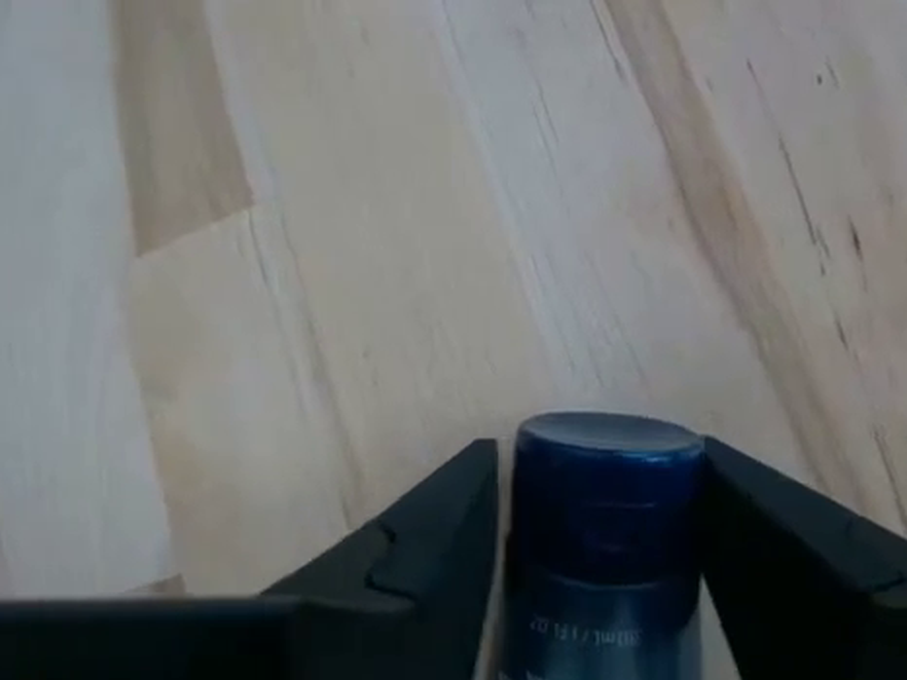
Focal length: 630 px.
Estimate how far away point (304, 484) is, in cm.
12.8
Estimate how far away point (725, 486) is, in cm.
8.7
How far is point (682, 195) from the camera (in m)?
0.117
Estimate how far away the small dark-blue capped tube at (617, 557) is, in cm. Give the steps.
Actual size: about 2.8 cm
Edges: (507, 555), (698, 560)
Size in the image = sqrt((698 - 507)^2 + (560 - 555)^2) = 191 px
Distance from the camera = focal length * actual size / size in the image = 630 * 2.8 / 191 = 9.2 cm
